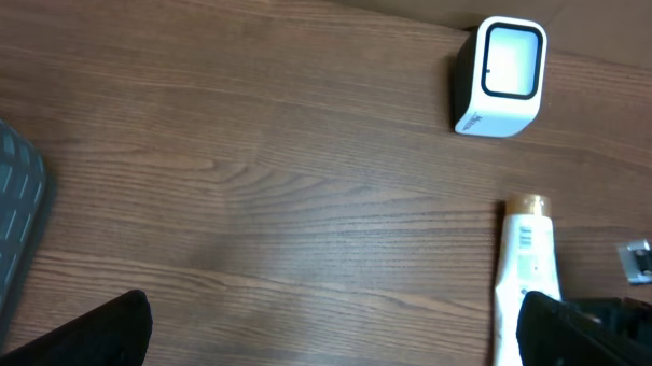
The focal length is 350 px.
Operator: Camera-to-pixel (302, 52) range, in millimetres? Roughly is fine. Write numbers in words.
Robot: Four hundred sixty-one millimetres.
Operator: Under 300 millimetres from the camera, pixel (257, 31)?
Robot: Nope.
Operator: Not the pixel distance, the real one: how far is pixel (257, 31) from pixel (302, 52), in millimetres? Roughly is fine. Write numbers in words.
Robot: Sixty-five millimetres.
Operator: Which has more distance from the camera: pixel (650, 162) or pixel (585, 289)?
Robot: Pixel (650, 162).
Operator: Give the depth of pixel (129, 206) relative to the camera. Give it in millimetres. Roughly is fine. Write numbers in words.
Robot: Three hundred eighty-one millimetres.
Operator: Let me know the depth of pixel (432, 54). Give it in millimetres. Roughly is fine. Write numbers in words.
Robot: Four hundred eighty-nine millimetres.
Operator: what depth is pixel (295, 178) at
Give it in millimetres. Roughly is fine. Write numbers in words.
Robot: Four hundred fourteen millimetres.
